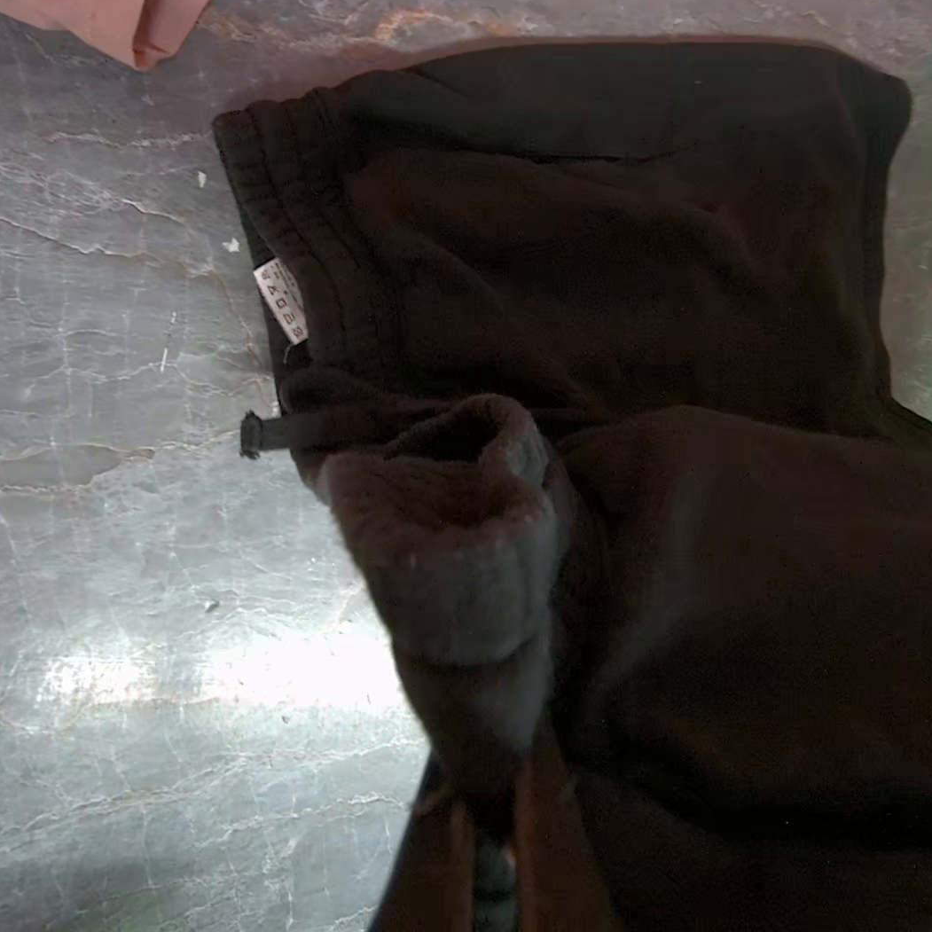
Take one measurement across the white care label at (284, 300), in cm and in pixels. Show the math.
True span ≈ 3.6 cm
Edge pixels: (266, 263), (304, 339)
Span in the image = √((304 - 266)² + (339 - 263)²) = 85 px
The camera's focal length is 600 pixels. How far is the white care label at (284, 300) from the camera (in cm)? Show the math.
Depth = focal length × true span / span in the image = 600 × 3.6 / 85 = 25.4 cm
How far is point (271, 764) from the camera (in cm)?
29.3
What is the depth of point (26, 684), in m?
0.251
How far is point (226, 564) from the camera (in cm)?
28.0
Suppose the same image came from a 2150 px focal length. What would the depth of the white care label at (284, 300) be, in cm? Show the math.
Depth = focal length × true span / span in the image = 2150 × 3.6 / 85 = 91.1 cm
